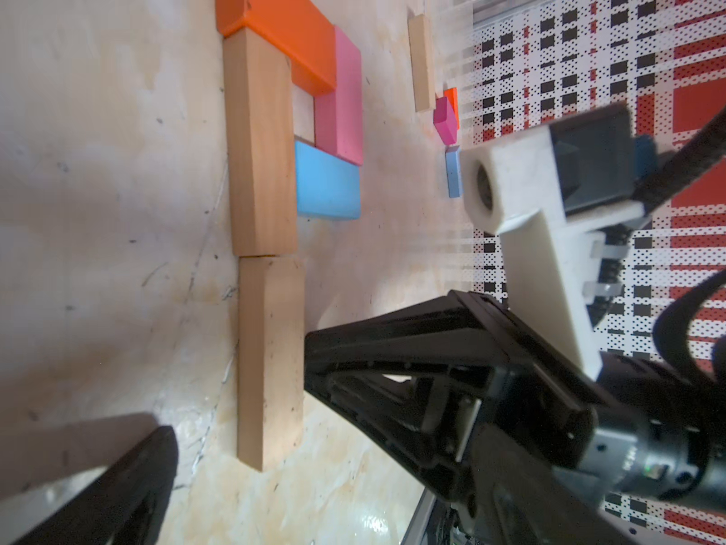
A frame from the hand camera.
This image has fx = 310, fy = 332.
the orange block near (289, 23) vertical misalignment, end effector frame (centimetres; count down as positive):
-11.5
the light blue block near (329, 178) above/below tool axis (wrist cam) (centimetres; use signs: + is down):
-5.8
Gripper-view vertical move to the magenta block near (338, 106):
up
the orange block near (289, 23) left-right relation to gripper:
left
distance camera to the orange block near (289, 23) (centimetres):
12.2
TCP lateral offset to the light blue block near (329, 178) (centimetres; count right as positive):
0.3
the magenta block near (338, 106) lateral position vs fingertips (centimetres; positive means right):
0.8
